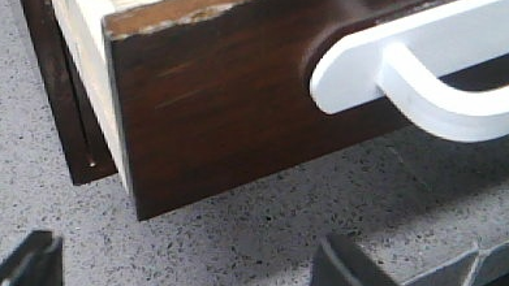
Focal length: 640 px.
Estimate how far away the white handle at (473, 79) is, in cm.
18.7
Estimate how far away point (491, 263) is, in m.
0.324
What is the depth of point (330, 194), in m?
0.344
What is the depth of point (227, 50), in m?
0.171
